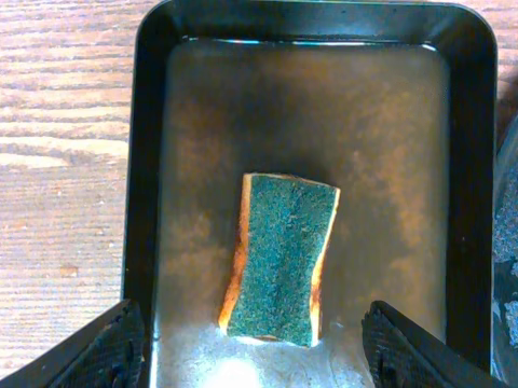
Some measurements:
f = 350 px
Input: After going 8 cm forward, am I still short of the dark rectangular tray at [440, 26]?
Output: yes
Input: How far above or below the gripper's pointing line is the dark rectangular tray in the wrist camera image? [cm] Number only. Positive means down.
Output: -7.1
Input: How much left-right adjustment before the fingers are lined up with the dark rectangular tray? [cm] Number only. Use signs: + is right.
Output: +10.4
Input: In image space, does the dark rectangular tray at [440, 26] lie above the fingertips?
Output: yes
